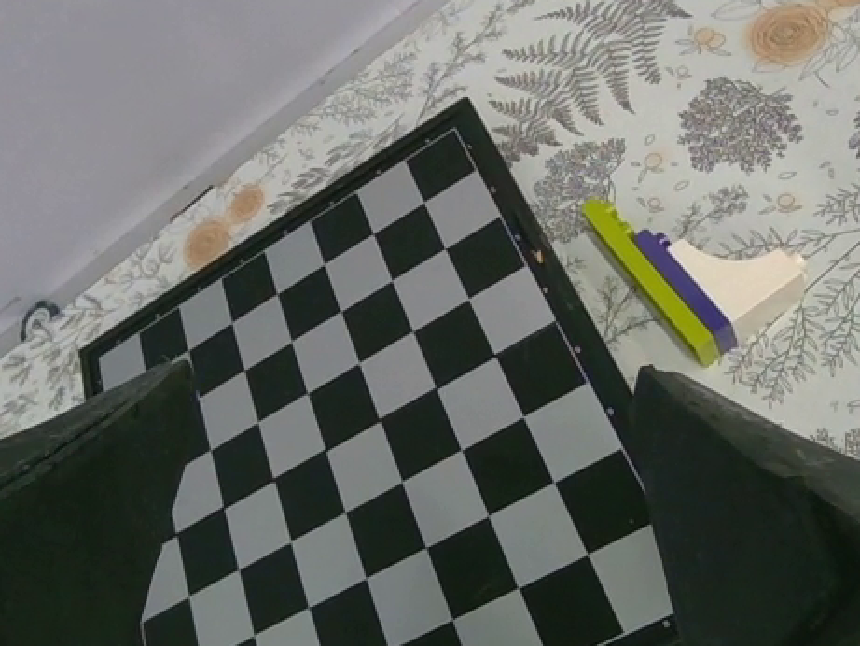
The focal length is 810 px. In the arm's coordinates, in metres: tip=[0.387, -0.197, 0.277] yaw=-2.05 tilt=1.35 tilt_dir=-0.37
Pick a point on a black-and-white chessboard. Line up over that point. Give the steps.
Black-and-white chessboard: pixel (411, 581)
Spot straight below the gripper: (659, 558)
Offset right in the image ≈ -0.115 m
Offset up in the image ≈ -0.007 m
Image right, in the arm's axes = (cos(yaw), sin(yaw)) = (cos(-2.05), sin(-2.05)) = (-0.461, -0.887)
Image up, in the arm's axes = (-sin(yaw), cos(yaw)) = (0.887, -0.461)
Move = offset right * image right + offset up * image up = -0.115 * (-0.461, -0.887) + (-0.007) * (0.887, -0.461) = (0.047, 0.105) m
New position = tip + move = (0.387, -0.197) + (0.047, 0.105) = (0.434, -0.092) m
Length of the move = sqrt(0.047^2 + 0.105^2) = 0.115 m
Already lined up (within 0.02 m)? 0.115 >= 0.02, so no
